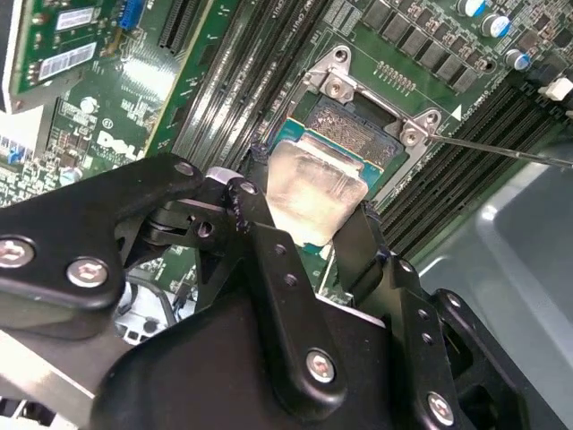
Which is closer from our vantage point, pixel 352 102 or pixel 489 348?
pixel 489 348

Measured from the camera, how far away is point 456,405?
0.070m

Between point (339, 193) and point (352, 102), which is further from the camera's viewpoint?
point (352, 102)

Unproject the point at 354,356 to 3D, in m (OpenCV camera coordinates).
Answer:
(0.015, 0.031, 0.077)

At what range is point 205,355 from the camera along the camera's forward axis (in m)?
0.061

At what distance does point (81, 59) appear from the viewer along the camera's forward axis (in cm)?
12.8

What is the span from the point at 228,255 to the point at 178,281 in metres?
0.162

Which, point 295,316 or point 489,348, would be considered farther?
point 489,348

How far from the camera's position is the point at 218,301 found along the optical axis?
7.6 cm

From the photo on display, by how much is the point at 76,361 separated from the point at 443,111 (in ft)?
0.586

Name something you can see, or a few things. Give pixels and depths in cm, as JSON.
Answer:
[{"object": "socket", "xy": [354, 124], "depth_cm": 17.6}, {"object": "cpu", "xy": [314, 193], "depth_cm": 14.5}]

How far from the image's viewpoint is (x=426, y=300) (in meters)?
0.112

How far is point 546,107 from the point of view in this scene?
0.520 ft

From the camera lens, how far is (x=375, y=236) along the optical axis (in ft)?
0.439

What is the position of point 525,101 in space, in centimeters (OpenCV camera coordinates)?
(11.5, -5.3, 16.8)

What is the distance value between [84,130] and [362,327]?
17.0cm

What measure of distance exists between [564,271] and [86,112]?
0.771ft

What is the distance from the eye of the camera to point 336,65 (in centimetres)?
16.1
